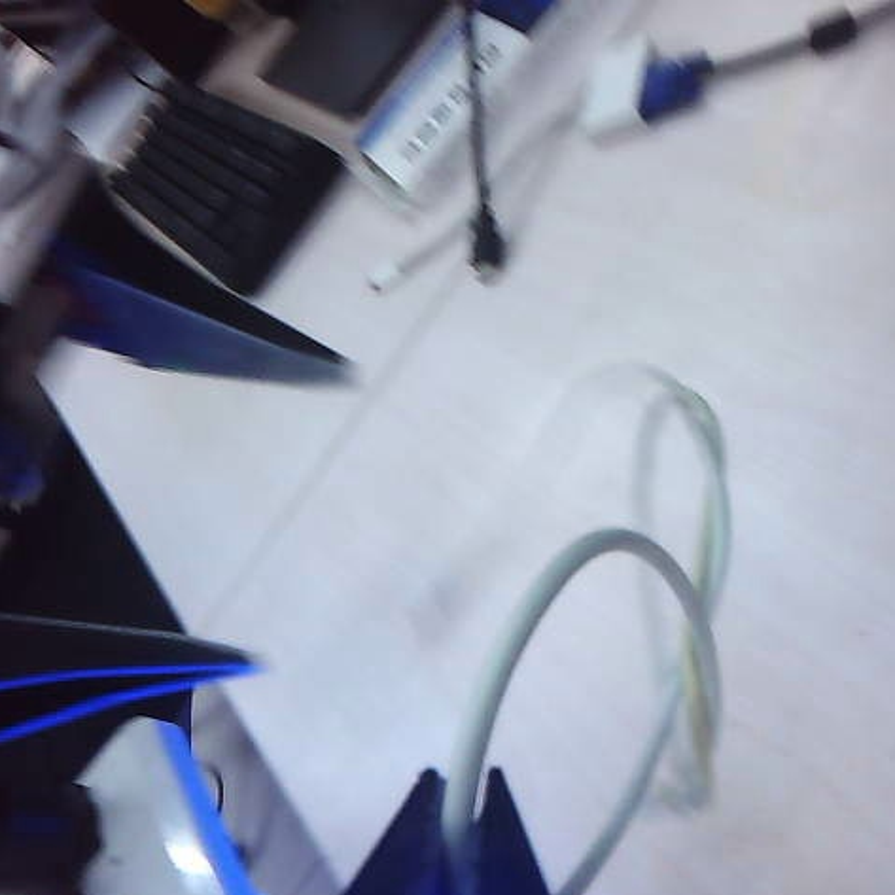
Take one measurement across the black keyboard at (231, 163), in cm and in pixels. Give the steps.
Physical size ≈ 13.5 cm
Endpoints: (175, 242), (264, 117)
Size in pixels = √((264 − 175)² + (242 − 117)²) = 153 px
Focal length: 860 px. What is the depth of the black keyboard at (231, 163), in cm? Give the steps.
Depth = focal length × physical size / size in pixels = 860 × 13.5 / 153 = 75.9 cm
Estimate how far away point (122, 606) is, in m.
1.26
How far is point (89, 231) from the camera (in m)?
0.21
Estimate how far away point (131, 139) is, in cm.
91.8
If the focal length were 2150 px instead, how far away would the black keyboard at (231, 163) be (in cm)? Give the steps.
Depth = focal length × physical size / size in pixels = 2150 × 13.5 / 153 = 189.7 cm
